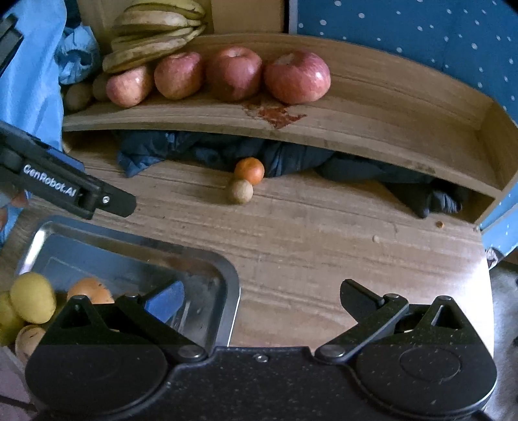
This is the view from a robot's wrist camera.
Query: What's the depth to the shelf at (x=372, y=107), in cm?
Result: 23.8 cm
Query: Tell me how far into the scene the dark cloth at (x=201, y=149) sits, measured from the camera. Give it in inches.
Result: 10.5 in
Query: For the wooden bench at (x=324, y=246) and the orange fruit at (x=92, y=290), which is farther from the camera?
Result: the wooden bench
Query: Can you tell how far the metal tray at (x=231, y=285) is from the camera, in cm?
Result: 19.0 cm
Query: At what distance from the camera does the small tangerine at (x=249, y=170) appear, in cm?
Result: 24.8 cm
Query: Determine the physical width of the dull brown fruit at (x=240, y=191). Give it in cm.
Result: 2.3 cm
